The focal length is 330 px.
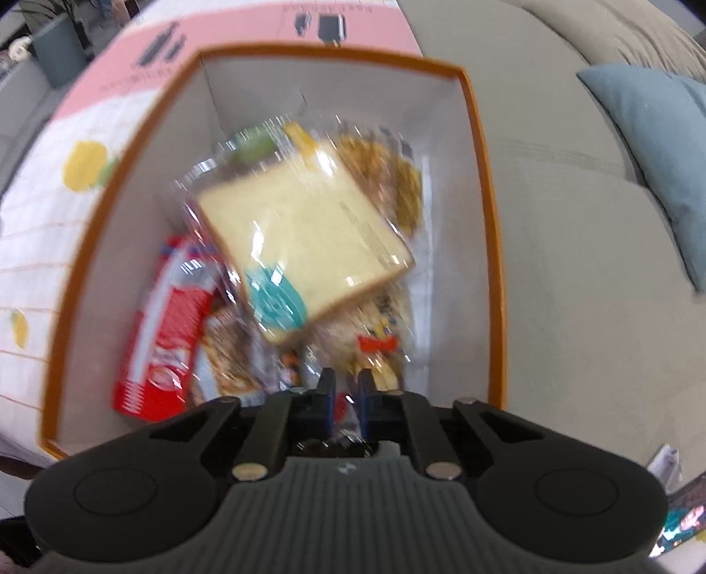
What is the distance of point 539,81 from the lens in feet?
1.247

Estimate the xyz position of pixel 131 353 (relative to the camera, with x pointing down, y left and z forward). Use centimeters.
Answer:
(3.5, 13.7, 17.4)

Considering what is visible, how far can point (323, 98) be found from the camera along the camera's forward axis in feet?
0.795

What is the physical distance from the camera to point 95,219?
5.58 inches

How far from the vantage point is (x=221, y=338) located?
0.637 feet

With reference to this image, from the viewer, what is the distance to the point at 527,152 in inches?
12.80

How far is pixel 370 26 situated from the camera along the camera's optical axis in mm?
406

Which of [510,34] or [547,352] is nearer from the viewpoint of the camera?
[547,352]

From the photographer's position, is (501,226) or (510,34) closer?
(501,226)

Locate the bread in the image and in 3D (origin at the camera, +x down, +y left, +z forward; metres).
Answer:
(308, 230), at (-0.041, 0.024, 0.198)

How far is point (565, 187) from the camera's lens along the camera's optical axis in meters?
0.310

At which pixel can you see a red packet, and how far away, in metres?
(163, 326), 0.183 metres

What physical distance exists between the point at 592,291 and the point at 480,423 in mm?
281

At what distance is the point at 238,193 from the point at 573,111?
1.635ft

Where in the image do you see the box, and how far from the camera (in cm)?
(493, 264), 14.6 cm

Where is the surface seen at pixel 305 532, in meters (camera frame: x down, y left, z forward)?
(0.035, 0.007, 0.041)

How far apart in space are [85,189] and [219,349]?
0.282 meters

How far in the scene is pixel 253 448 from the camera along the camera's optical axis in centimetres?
6.4

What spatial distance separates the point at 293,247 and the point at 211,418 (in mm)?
133

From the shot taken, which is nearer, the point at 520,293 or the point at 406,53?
the point at 520,293
